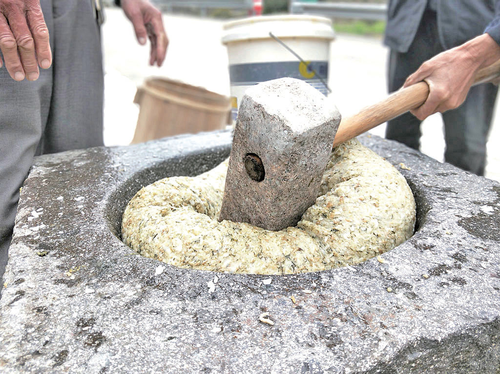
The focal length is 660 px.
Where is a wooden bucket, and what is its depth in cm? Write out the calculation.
Location: (177, 109)
Opposite edges: (139, 110), (230, 108)
Apparent size = √((230 − 139)² + (110 − 108)²) = 91 px
Actual size ≈ 26.9 cm
Depth = focal length × actual size / apparent size = 660 × 26.9 / 91 = 195.1 cm
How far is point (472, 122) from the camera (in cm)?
162.7
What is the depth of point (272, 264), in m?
1.049
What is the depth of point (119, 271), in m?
0.991
